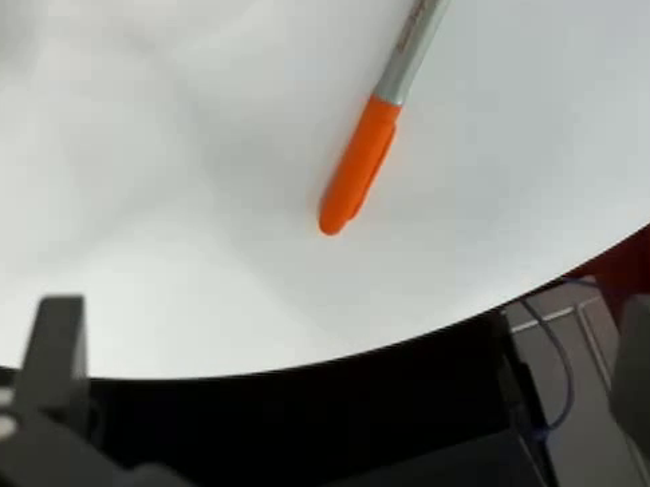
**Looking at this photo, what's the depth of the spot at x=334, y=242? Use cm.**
Close to 42.0 centimetres.

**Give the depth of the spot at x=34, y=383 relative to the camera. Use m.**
0.124 metres or so.

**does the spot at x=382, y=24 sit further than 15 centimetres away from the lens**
yep

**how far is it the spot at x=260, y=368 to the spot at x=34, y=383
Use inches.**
13.3 inches or so.

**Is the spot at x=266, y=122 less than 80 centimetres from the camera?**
yep

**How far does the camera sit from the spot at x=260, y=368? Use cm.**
Somewhere near 46.0 centimetres.

